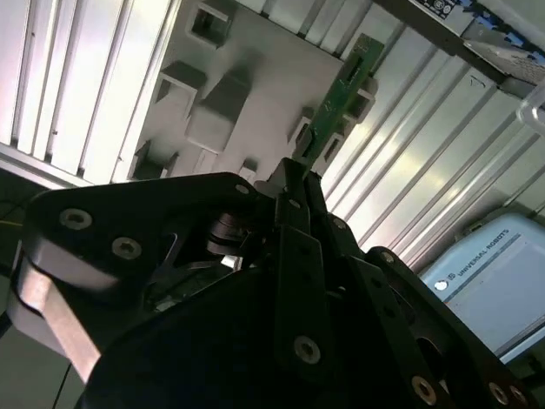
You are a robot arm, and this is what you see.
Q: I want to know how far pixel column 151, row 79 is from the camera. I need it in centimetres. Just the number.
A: 36.0
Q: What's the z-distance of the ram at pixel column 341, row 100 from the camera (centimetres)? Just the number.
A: 16.0
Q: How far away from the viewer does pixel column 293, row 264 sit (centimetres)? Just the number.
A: 8.5
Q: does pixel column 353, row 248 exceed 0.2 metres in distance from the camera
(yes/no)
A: No
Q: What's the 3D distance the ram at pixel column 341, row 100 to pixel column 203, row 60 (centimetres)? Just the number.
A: 22.7
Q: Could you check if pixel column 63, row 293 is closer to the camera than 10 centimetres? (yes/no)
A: Yes
